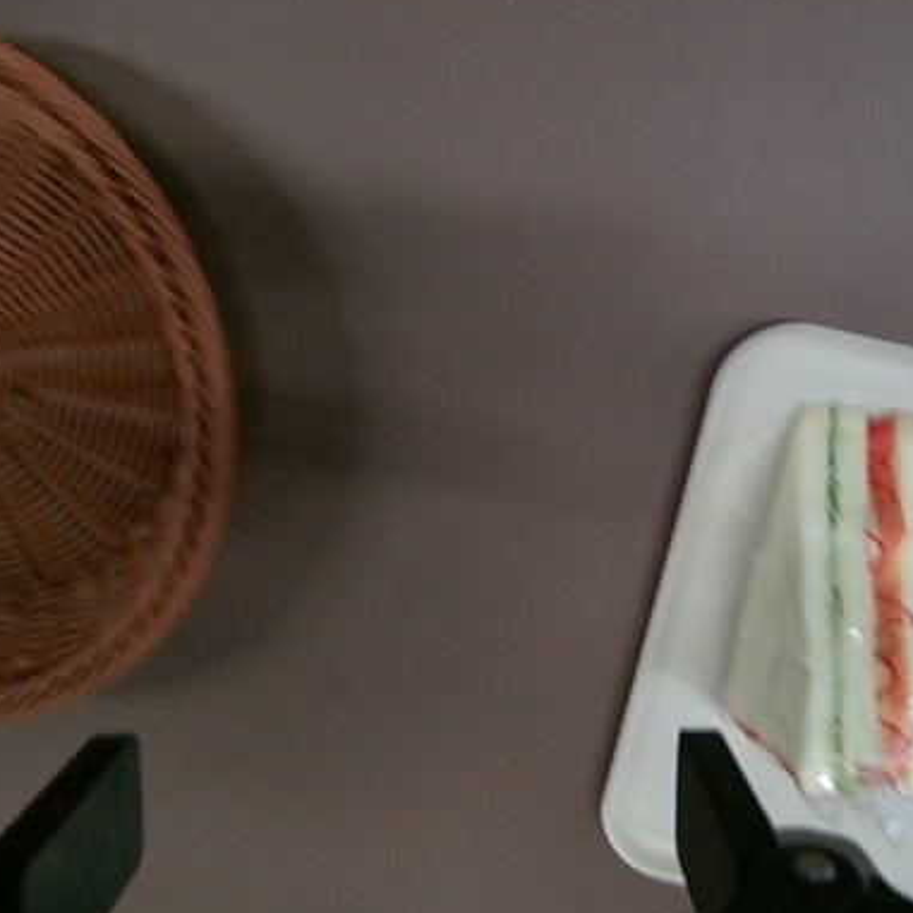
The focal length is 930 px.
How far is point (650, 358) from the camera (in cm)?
38.3
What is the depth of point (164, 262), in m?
0.336
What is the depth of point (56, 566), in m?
0.407
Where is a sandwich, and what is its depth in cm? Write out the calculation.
Position in the image: (847, 612)
Edges: (830, 403), (830, 796)
Apparent span = 796 - 403 = 393 px
Physical span ≈ 17.0 cm
Distance from the camera = focal length · physical span / apparent span = 930 · 17.0 / 393 = 40.2 cm
